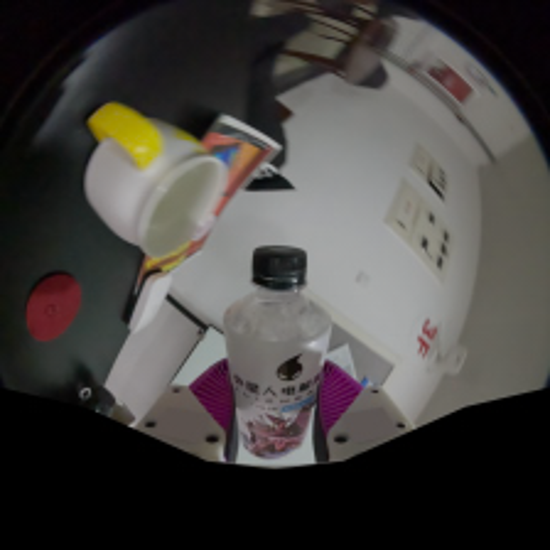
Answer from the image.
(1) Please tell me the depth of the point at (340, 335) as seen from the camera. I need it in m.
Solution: Approx. 1.159 m.
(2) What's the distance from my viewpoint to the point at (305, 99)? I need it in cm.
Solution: Approx. 140.2 cm.
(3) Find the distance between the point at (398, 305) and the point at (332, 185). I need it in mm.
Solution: Approx. 915 mm.
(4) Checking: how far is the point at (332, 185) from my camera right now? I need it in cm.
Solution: Approx. 129.7 cm.
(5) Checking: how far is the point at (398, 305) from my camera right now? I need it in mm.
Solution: Approx. 1260 mm.
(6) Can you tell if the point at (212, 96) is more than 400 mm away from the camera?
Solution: Nope.
